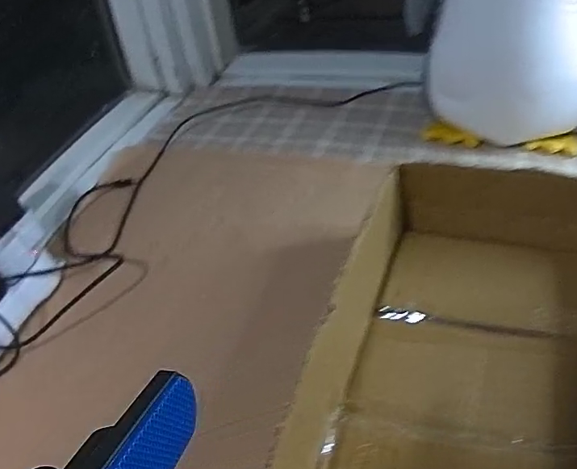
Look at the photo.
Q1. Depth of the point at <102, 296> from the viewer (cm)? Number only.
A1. 40.0

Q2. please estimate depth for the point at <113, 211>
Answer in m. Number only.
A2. 0.486

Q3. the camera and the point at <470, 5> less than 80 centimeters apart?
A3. Yes.

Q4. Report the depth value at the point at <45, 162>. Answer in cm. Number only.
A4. 53.0

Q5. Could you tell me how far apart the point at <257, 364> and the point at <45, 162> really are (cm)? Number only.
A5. 37.6

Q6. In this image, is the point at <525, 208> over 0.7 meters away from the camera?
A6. No.

